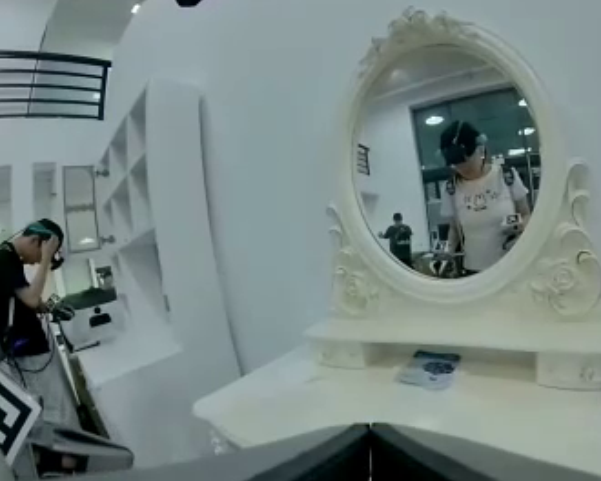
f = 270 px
Query: How far would I have to move to get from the spot at [257, 332] to the spot at [585, 350] in a straight line? (in metres)
Result: about 1.072m
Query: If I drew a straight line from the spot at [518, 476] to the spot at [184, 414], how long would it be? (in metres)
Result: about 1.290m
Query: What's the camera depth reading for the spot at [184, 414]? (in metres)
Result: about 1.011m
Query: Find the distance between the spot at [434, 135] and the camera. (in metres)
Result: about 0.591m
Query: Give the depth of the spot at [585, 350] relative to the camera. (in metres)
Result: about 0.267m
Query: I'd like the distance from the camera to the spot at [257, 332]. (in metres)
Result: about 1.107m
Query: Can you measure the spot at [246, 337] to the spot at [277, 248]? (in metres)
Result: about 0.466m
